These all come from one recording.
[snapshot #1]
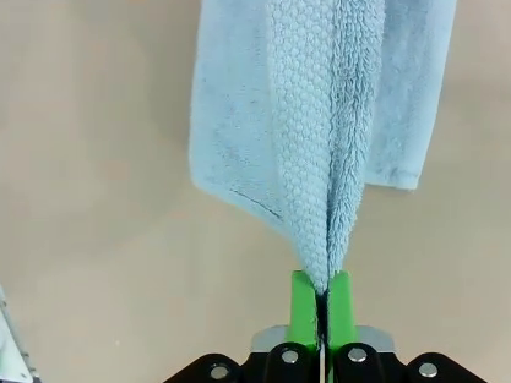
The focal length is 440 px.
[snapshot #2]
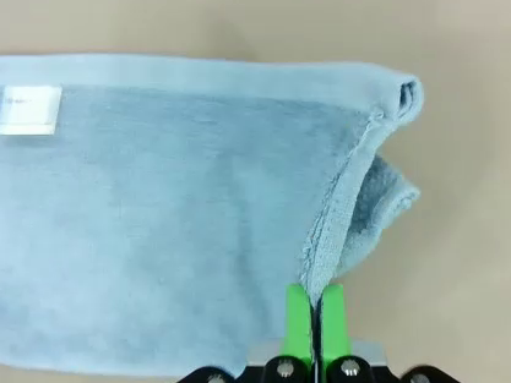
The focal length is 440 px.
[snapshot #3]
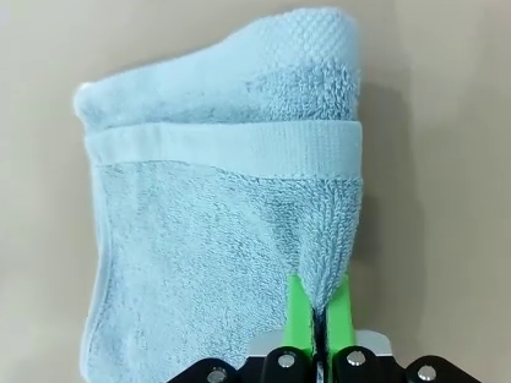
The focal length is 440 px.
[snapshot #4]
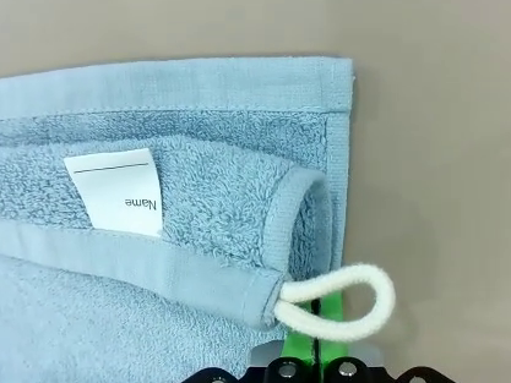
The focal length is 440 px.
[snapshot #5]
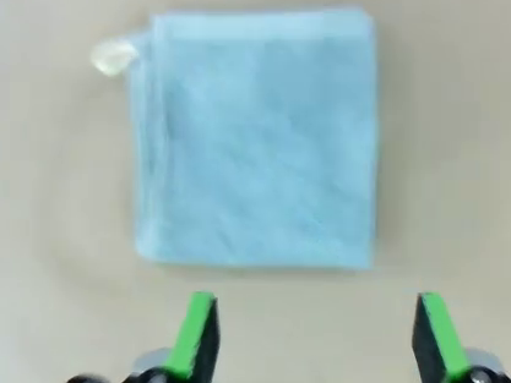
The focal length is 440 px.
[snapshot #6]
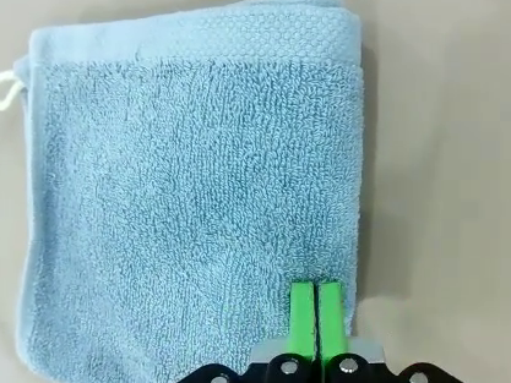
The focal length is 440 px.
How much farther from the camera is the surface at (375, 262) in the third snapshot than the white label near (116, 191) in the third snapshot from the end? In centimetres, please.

4.2cm

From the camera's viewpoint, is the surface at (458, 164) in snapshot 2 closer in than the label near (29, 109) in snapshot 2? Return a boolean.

False

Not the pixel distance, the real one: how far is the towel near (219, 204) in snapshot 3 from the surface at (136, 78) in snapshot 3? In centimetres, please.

Roughly 7.9cm

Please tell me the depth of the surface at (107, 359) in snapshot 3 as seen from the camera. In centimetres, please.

Roughly 22.4cm

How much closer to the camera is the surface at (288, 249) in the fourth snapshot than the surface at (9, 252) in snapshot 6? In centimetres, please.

12.6cm

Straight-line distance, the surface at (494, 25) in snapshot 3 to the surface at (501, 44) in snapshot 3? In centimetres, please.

Roughly 0.8cm

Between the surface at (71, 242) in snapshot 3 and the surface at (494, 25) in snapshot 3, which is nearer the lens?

The surface at (494, 25) in snapshot 3

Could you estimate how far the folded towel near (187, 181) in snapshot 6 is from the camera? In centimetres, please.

Roughly 16.0cm

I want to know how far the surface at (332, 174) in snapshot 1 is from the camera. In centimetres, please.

Roughly 13.2cm

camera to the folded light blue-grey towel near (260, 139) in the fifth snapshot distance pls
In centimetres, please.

Roughly 30.6cm

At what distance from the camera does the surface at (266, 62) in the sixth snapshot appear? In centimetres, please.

Roughly 14.0cm

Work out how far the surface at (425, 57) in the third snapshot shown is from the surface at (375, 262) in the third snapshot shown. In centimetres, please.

Roughly 9.3cm

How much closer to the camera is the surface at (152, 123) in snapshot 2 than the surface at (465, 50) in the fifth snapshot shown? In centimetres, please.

3.8cm

